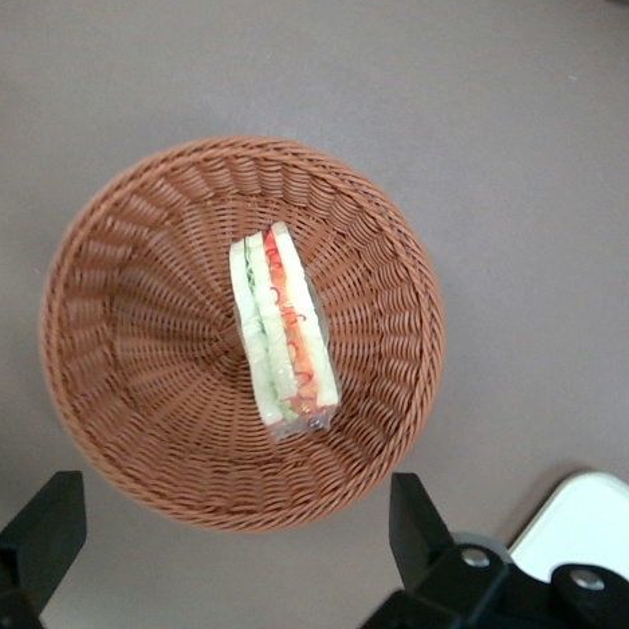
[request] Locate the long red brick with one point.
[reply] There isn't a long red brick in this view.
